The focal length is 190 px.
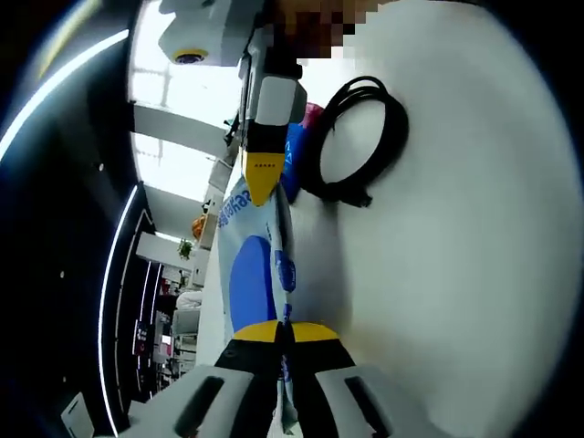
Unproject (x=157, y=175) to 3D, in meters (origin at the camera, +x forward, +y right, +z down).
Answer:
(3.668, -3.143, -1.283)

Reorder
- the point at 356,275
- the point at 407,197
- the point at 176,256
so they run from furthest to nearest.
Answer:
1. the point at 176,256
2. the point at 356,275
3. the point at 407,197

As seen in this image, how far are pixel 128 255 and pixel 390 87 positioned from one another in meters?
5.669

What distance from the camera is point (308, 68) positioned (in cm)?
38.6

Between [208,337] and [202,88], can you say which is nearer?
[208,337]

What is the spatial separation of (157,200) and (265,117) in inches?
219.51

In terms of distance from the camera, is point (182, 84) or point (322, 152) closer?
point (322, 152)

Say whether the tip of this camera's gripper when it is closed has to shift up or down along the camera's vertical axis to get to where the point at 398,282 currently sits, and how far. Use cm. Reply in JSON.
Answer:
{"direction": "up", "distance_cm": 2.1}

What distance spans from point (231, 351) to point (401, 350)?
0.284 ft

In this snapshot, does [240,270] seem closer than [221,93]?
Yes

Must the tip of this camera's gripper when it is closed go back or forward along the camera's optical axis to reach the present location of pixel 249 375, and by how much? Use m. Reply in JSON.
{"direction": "back", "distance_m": 0.069}

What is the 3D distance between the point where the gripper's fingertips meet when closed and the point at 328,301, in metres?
0.035

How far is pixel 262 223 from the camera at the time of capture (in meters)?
0.171

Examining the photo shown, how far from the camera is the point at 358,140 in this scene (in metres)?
0.157

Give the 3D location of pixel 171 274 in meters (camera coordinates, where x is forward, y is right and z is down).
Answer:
(4.657, -3.384, 1.263)

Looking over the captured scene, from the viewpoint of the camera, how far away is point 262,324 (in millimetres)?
103

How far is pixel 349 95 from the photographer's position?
0.176 metres

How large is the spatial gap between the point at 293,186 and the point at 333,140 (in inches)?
2.88

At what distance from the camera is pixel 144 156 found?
309.7 centimetres

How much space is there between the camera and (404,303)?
0.281 ft

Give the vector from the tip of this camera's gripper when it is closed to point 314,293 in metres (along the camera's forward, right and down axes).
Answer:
(0.033, 0.023, 0.003)

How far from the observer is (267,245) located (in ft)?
0.551

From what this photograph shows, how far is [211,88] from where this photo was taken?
6.607 feet

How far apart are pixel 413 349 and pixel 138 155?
4834 millimetres

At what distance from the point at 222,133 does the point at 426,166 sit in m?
3.285

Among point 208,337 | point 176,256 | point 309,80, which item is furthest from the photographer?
point 176,256

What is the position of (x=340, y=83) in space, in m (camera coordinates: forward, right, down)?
(0.214, 0.074, -0.212)
